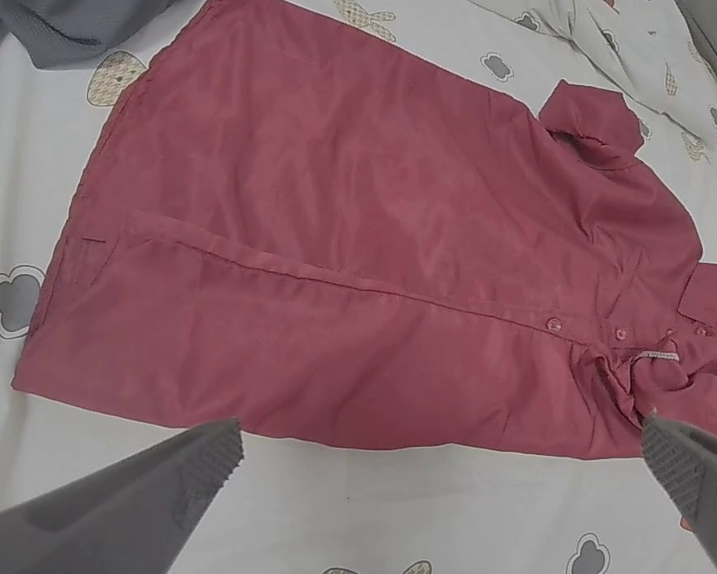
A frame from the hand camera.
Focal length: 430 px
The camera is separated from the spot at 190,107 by 12 inches.
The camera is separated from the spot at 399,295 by 11 inches.
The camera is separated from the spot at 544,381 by 12 inches.
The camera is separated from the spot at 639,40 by 21 inches.
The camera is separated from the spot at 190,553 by 9 inches.
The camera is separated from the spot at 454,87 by 15 inches.
